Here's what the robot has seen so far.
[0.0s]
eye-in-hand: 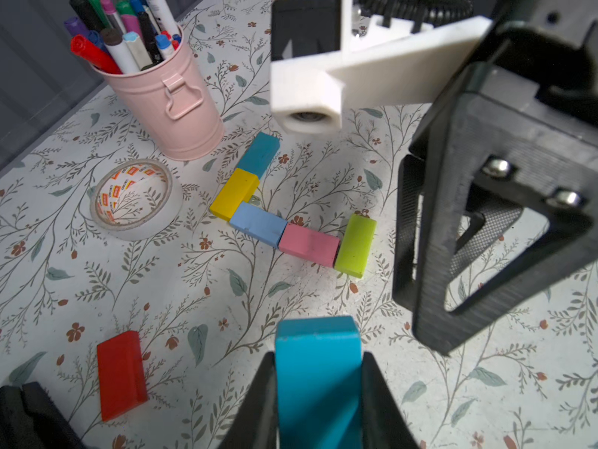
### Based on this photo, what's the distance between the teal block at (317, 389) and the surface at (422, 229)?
~6.4 centimeters

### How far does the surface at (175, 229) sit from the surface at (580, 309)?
Approximately 43.4 centimeters.

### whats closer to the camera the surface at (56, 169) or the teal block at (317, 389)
The closer one is the teal block at (317, 389).

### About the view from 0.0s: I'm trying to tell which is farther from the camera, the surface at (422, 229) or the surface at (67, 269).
The surface at (67, 269), I'd say.

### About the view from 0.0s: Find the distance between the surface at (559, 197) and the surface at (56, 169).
The distance is about 50.1 centimeters.

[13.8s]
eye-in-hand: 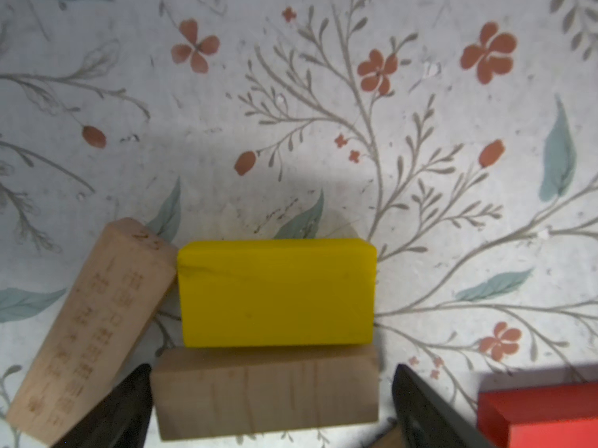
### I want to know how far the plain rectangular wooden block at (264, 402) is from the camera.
Roughly 8.5 centimeters from the viewpoint.

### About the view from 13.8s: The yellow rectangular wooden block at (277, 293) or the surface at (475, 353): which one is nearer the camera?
The yellow rectangular wooden block at (277, 293) is in front.

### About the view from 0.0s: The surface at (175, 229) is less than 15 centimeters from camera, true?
No.

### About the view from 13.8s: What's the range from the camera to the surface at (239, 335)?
That's 8.0 centimeters.

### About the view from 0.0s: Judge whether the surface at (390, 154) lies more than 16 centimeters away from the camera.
Yes.

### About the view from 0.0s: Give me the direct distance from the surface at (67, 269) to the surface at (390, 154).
~40.1 centimeters

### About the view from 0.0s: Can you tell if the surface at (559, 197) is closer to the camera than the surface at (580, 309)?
Yes.

